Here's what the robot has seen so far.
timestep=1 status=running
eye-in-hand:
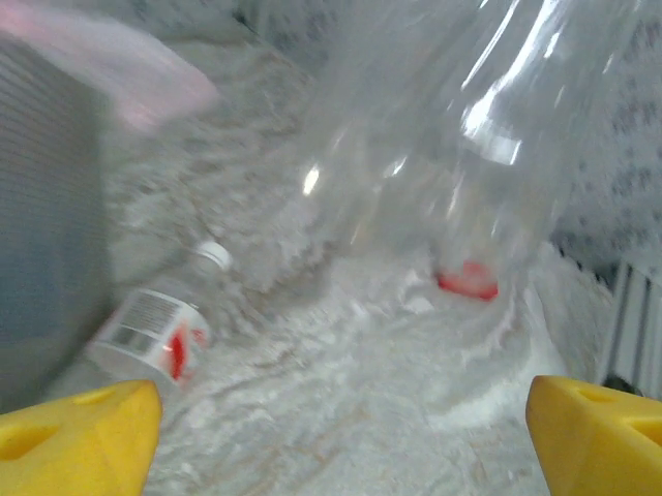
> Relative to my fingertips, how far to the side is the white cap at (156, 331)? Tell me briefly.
Roughly 12.2 cm to the left.
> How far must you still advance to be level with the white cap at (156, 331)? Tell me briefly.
14.9 cm.
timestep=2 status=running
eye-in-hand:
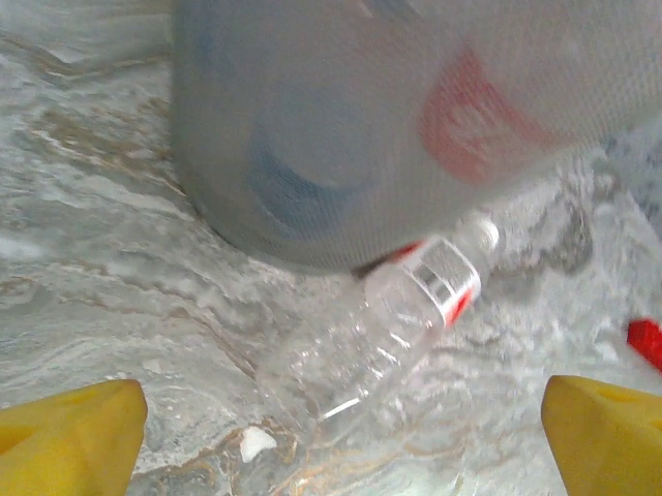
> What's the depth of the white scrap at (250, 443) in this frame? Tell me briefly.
I'd say 23.9 cm.
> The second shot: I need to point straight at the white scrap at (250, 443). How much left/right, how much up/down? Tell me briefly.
About 5.3 cm to the left and 13.6 cm down.
